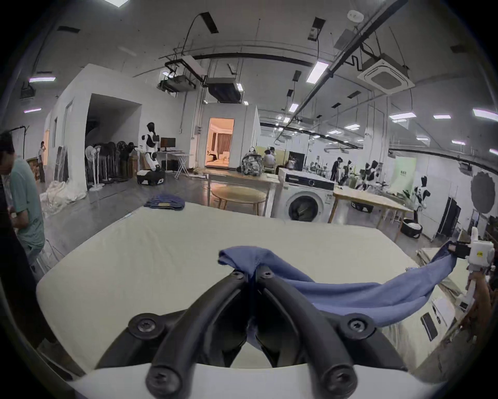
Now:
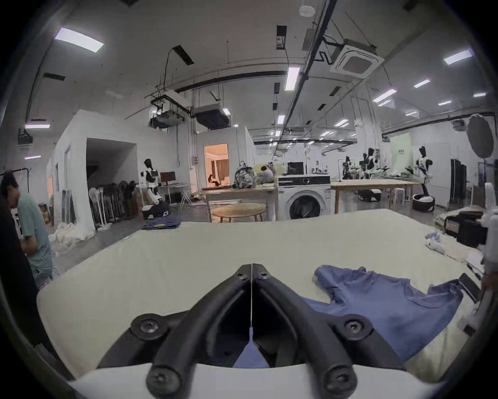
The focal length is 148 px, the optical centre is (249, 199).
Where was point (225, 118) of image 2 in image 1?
[238, 94]
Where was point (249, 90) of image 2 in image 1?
[268, 71]
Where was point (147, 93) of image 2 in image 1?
[162, 54]
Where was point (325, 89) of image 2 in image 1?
[345, 90]
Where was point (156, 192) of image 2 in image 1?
[154, 158]
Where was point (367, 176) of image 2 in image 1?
[364, 186]
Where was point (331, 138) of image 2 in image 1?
[338, 137]
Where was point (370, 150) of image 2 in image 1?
[374, 162]
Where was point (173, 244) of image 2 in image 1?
[180, 230]
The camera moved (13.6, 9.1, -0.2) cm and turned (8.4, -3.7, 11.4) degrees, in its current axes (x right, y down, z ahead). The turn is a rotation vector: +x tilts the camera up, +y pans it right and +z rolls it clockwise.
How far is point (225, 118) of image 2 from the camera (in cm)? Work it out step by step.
Same point in image 1: (238, 94)
Lens distortion: too large to triangulate
Depth by eye ~ 561.6 cm
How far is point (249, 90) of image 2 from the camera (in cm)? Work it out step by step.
Same point in image 1: (268, 71)
Lens distortion: too large to triangulate
Depth by eye ~ 614.5 cm
